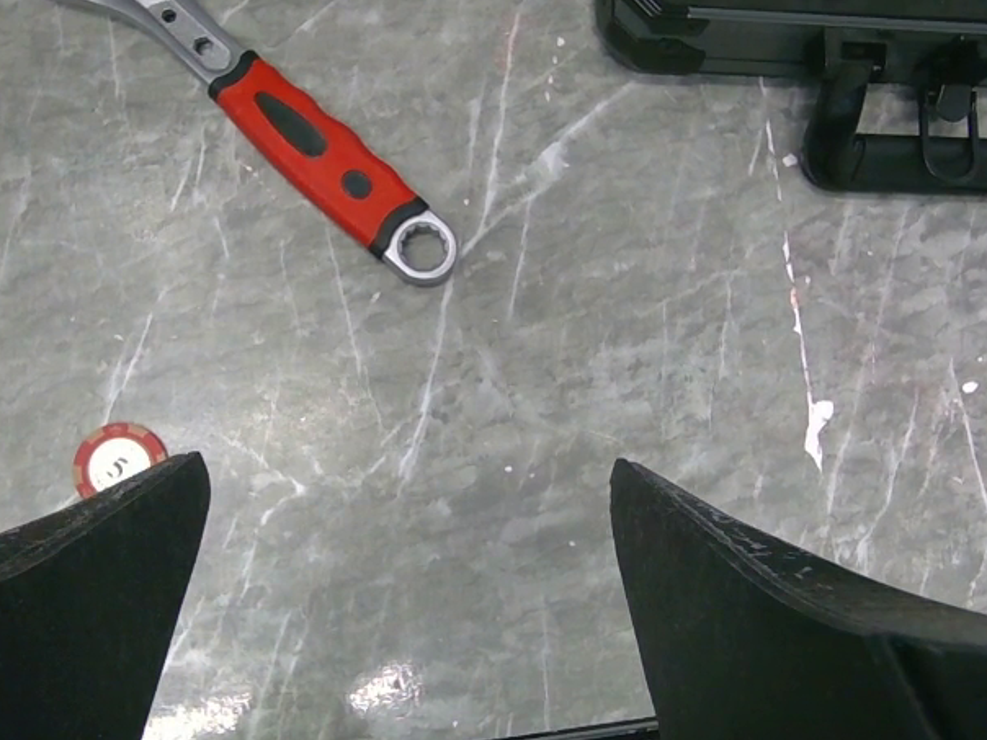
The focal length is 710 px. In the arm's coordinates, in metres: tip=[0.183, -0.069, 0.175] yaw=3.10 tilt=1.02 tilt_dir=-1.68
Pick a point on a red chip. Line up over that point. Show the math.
Red chip: pixel (121, 451)
Where the gripper would land: (378, 479)
Gap right in the image ≈ -0.113 m
Gap up in the image ≈ 0.010 m
Image right, in the arm's axes = (cos(yaw), sin(yaw)) = (cos(3.10), sin(3.10)) = (-0.999, 0.042)
Image up, in the arm's axes = (-sin(yaw), cos(yaw)) = (-0.042, -0.999)
Move = gap right × image right + gap up × image up = -0.113 × (-0.999, 0.042) + 0.010 × (-0.042, -0.999) = (0.112, -0.015) m
Target = tip + move = (0.183, -0.069) + (0.112, -0.015) = (0.295, -0.084) m
Length of the move = √(0.112² + (-0.015)²) = 0.113 m
Lined up to begin with (within 0.02 m)? 0.113 ≥ 0.02, so no
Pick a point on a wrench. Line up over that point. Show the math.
Wrench: pixel (308, 142)
Where the gripper would land: (378, 479)
Gap right in the image ≈ -0.036 m
Gap up in the image ≈ 0.148 m
Image right, in the arm's axes = (cos(yaw), sin(yaw)) = (cos(3.10), sin(3.10)) = (-0.999, 0.042)
Image up, in the arm's axes = (-sin(yaw), cos(yaw)) = (-0.042, -0.999)
Move = gap right × image right + gap up × image up = -0.036 × (-0.999, 0.042) + 0.148 × (-0.042, -0.999) = (0.030, -0.149) m
Target = tip + move = (0.183, -0.069) + (0.030, -0.149) = (0.213, -0.218) m
Length of the move = √(0.030² + (-0.149)²) = 0.152 m
Lined up to begin with (within 0.02 m)? 0.152 ≥ 0.02, so no
